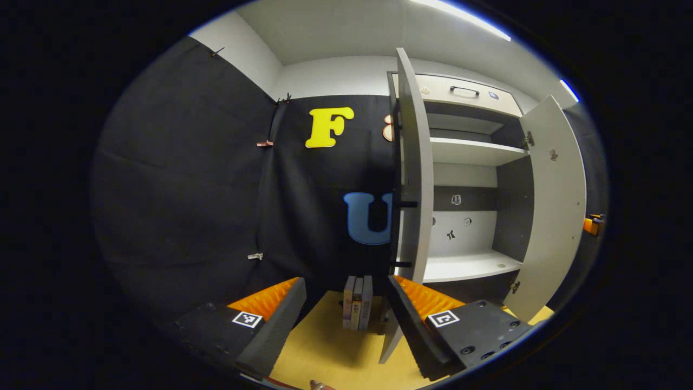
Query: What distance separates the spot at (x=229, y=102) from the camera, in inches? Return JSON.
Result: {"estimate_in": 20.3}
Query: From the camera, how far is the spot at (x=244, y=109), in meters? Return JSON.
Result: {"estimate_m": 0.620}
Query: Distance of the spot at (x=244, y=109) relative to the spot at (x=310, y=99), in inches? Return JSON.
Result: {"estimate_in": 18.9}
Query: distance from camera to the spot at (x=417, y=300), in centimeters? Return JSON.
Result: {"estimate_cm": 8.9}
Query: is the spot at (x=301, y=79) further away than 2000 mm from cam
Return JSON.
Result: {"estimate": false}
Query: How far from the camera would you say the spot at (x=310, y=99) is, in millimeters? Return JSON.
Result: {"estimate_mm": 946}
